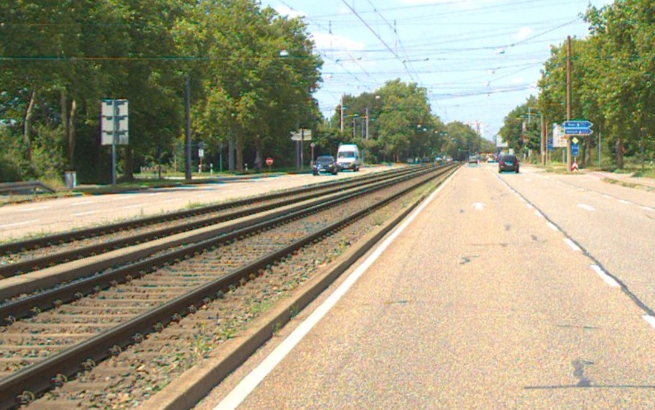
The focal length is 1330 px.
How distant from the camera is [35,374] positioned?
415 inches

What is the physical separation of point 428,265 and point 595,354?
919cm

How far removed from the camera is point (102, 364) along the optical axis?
10.2 meters

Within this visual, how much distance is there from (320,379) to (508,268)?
9.93 metres

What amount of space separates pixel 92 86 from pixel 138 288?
191 ft

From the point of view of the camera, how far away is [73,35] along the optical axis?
2821 inches

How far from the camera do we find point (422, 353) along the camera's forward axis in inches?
437

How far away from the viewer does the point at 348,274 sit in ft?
59.2

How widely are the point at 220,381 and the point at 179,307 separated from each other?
5926mm

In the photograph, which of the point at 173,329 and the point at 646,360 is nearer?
the point at 646,360

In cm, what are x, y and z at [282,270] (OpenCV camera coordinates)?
(-62, 86, 1881)

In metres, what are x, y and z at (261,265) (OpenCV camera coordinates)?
(-0.97, 0.86, 20.26)

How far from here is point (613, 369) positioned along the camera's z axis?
1013cm

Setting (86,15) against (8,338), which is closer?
(8,338)

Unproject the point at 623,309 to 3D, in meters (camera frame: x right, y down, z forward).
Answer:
(3.16, 1.08, 14.08)

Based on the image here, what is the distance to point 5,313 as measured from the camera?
47.2ft

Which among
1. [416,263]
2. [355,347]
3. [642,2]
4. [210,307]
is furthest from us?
[642,2]

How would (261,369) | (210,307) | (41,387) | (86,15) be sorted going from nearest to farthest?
(41,387) < (261,369) < (210,307) < (86,15)

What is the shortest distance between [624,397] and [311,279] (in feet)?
27.8

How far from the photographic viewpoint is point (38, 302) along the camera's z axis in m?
15.3

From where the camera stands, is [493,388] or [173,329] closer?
[493,388]

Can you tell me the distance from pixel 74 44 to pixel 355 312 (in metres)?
60.2

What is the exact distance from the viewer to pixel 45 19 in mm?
68545
